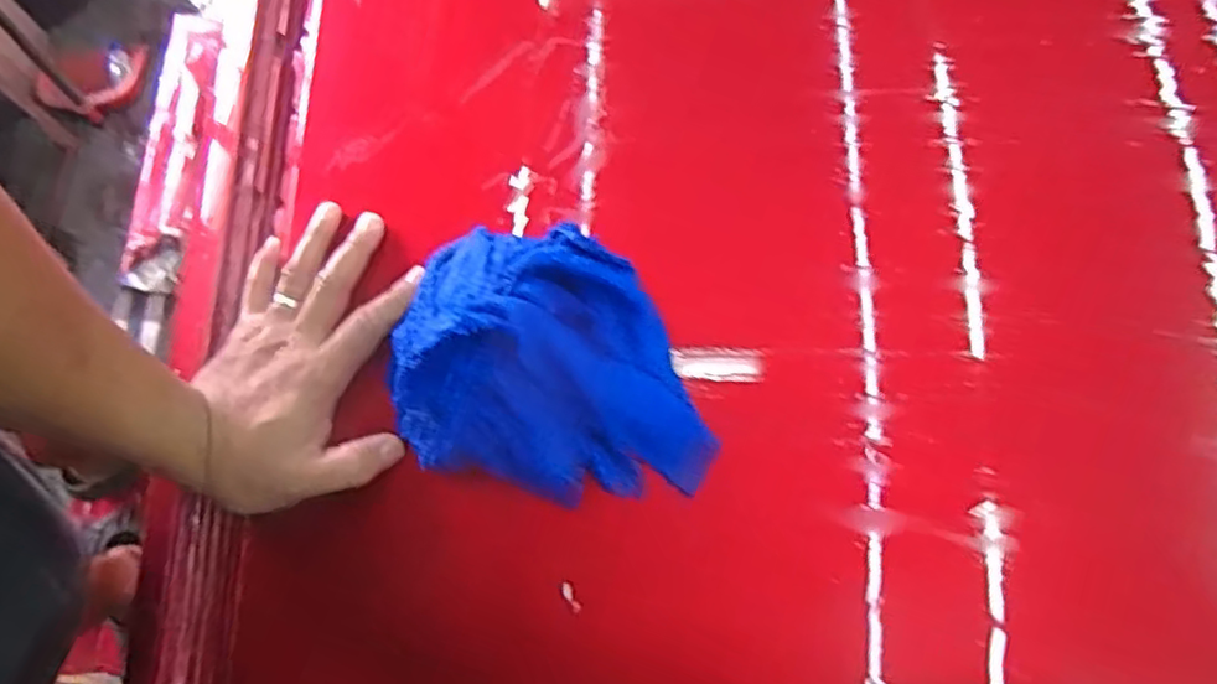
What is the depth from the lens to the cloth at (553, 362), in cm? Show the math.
Opposite edges: (398, 433), (713, 435)
Real span parallel to the image plane ~ 17.3 cm
Span in the image = sqrt((713 - 398)**2 + (435 - 433)**2) = 315 px
Focal length ~ 770 px
Distance from the camera = focal length * real span / span in the image = 770 * 17.3 / 315 = 42.3 cm
